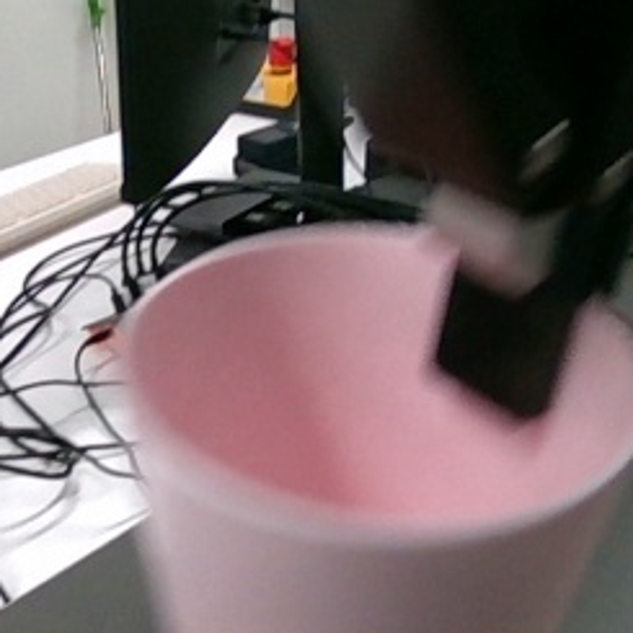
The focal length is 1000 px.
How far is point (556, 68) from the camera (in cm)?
15.2
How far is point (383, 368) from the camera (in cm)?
23.9
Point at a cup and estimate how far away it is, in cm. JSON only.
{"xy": [370, 538], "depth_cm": 16.6}
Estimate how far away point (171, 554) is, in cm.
19.4
